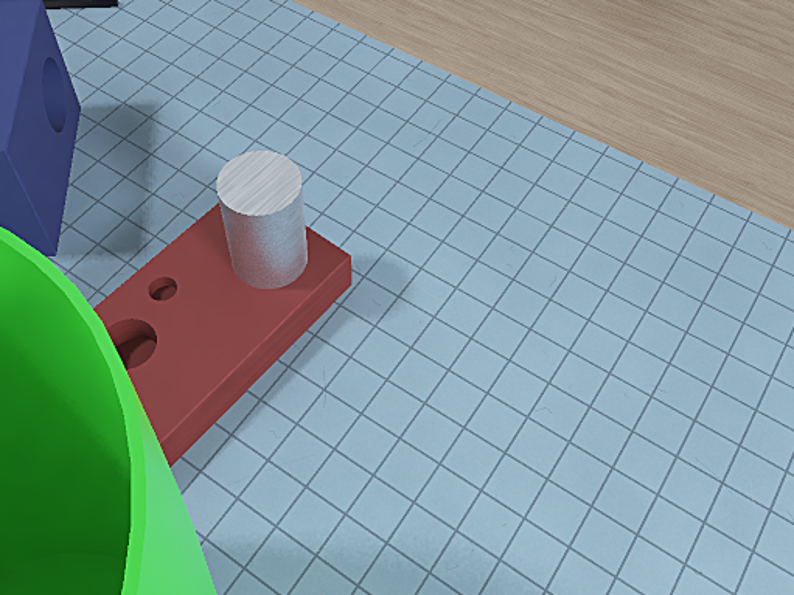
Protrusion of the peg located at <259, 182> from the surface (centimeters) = 3.9 centimetres
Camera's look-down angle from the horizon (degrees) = 57°
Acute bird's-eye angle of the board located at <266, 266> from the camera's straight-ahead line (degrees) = 34°
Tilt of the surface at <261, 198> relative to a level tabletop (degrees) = 0°
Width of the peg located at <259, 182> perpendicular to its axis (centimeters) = 2.6 centimetres
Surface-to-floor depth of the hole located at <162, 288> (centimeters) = 0.5 centimetres
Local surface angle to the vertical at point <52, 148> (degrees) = 0°
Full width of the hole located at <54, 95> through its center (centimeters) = 2.8 centimetres
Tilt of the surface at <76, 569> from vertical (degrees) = 90°
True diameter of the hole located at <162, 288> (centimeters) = 0.9 centimetres
